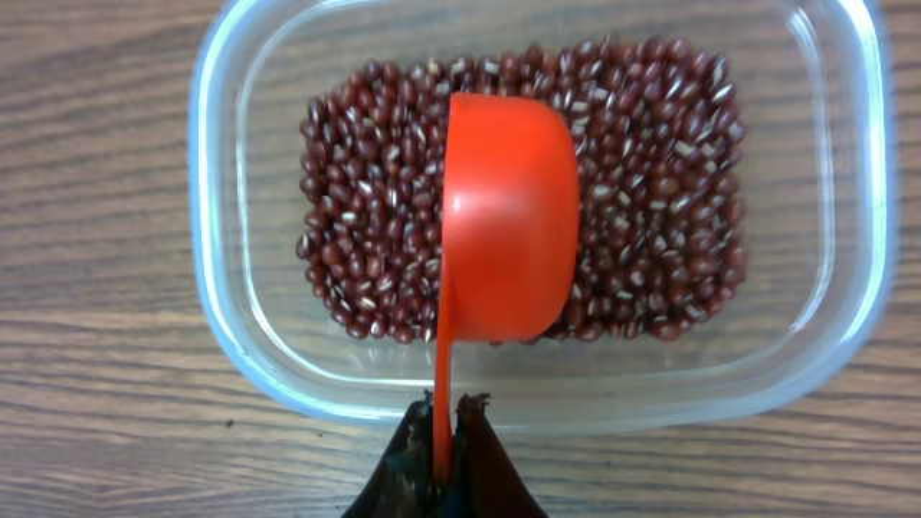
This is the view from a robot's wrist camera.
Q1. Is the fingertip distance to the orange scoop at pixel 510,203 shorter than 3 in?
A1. Yes

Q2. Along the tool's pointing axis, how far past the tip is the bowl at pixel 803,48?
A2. 12 cm

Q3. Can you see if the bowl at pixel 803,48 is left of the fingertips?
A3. No

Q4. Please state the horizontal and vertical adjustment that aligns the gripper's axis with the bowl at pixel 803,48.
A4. 13 cm to the right, then 7 cm up

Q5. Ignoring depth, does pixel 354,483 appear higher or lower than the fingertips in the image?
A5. Lower

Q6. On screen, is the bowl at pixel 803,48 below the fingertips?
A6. No

